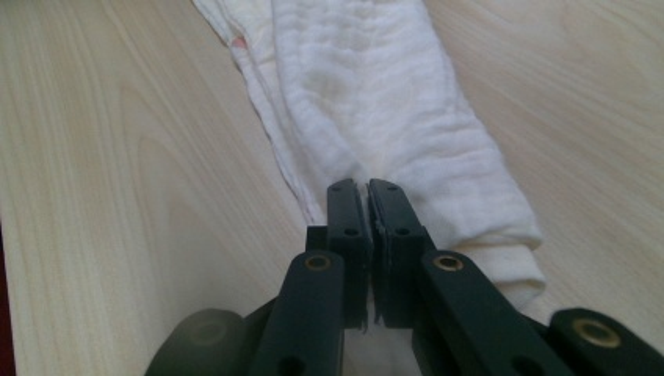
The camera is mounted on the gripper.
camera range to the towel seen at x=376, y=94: 5 inches
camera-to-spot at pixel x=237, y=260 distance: 5 inches
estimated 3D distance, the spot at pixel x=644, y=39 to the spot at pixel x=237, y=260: 7 inches
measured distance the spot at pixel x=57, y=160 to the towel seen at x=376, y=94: 6 inches
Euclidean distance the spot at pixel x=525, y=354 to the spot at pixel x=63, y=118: 8 inches
